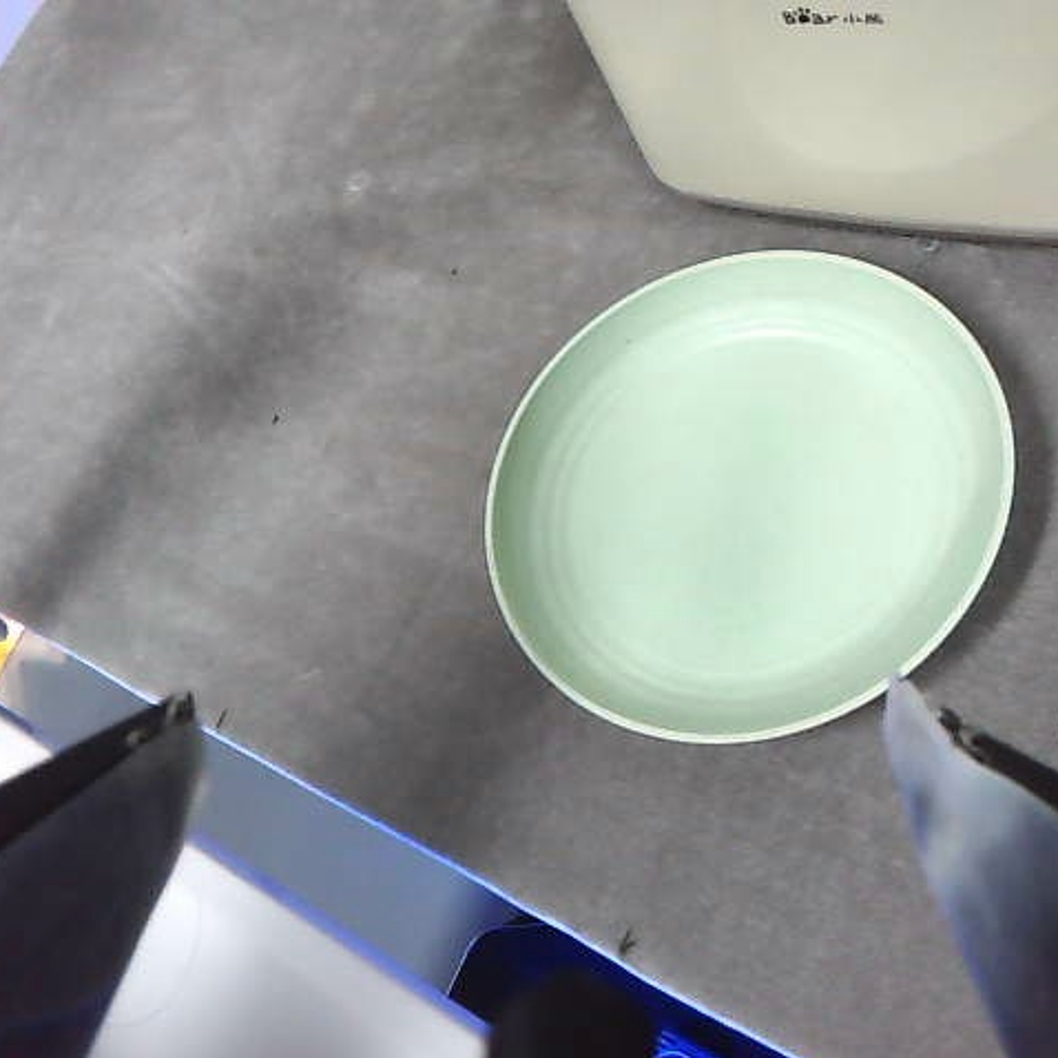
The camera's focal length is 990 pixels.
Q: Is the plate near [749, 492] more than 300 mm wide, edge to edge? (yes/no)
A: No
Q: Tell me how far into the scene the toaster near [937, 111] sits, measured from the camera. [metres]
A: 0.323 m
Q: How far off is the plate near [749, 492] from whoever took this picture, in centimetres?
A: 38.3 cm
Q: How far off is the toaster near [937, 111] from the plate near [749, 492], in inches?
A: 5.6 in
